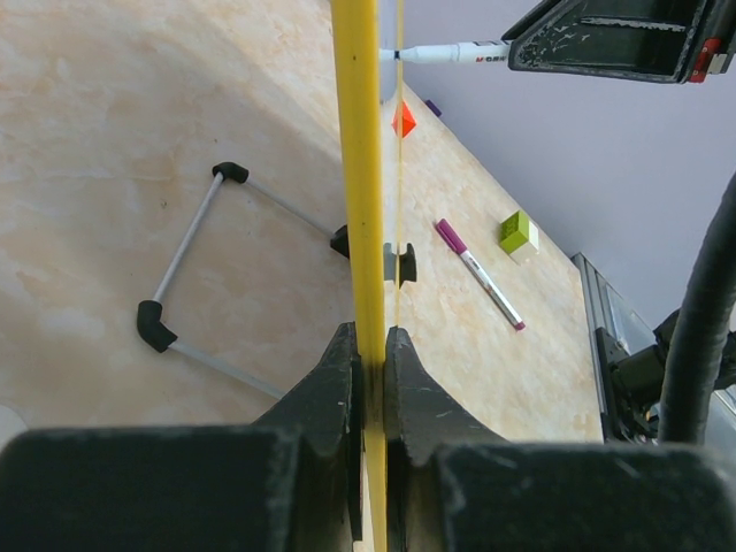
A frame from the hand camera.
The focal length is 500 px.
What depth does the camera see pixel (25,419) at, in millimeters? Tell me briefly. Close to 184 mm.
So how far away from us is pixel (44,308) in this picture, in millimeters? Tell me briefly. 210 mm or so.
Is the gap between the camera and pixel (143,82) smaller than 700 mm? Yes.
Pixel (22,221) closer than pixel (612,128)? Yes.
